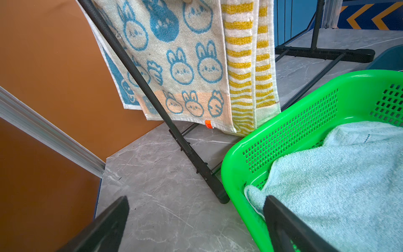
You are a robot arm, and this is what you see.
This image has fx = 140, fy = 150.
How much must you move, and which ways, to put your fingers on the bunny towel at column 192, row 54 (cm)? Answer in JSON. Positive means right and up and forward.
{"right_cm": -0.9, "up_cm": 7.7, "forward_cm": 21.4}
